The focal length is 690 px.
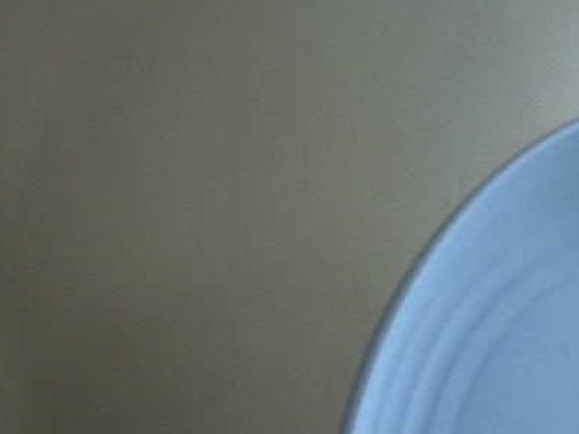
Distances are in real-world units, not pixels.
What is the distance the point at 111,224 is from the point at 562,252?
14.0 centimetres

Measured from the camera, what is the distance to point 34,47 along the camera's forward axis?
214 millimetres

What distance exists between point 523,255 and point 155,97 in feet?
0.420

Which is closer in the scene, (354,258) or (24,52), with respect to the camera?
(24,52)

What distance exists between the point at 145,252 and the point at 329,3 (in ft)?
0.383

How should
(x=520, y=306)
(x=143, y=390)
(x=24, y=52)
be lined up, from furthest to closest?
(x=143, y=390)
(x=24, y=52)
(x=520, y=306)

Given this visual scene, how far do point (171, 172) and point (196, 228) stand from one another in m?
0.021

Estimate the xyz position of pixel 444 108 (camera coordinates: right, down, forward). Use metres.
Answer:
(0.064, -0.045, 0.285)

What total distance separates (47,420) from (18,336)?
0.095ft

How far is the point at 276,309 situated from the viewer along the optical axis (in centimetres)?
25.4

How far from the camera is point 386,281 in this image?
0.275 meters

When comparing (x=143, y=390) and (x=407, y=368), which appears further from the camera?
(x=143, y=390)

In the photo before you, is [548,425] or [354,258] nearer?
[548,425]

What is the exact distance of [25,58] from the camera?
21.3 centimetres

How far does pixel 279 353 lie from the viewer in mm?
255

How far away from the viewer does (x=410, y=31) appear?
0.277 meters

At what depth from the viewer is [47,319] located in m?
0.218

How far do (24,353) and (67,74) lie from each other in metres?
0.090

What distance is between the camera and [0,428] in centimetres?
21.3

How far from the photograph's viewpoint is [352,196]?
26.7 cm

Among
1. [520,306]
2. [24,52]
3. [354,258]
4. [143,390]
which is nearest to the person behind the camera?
[520,306]

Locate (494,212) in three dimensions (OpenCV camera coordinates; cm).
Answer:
(5.2, -0.1, 17.5)

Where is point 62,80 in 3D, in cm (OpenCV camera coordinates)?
(-7.3, -4.4, 21.8)
